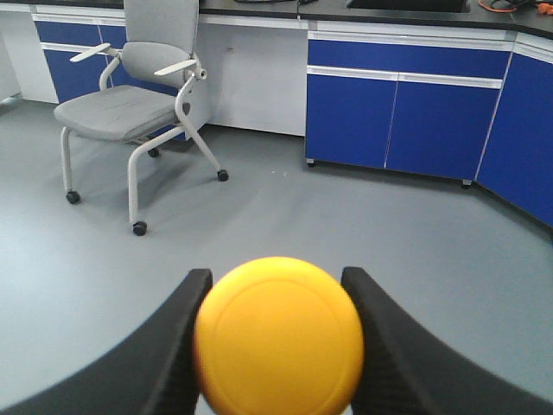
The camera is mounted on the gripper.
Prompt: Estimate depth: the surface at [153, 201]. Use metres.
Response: 1.988 metres

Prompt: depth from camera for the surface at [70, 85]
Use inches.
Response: 93.8 inches

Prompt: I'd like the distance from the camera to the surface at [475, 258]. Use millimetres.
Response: 1639 millimetres

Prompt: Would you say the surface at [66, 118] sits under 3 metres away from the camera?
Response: Yes

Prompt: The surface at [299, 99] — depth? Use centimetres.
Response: 237.2 centimetres

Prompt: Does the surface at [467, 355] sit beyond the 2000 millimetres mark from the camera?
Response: No

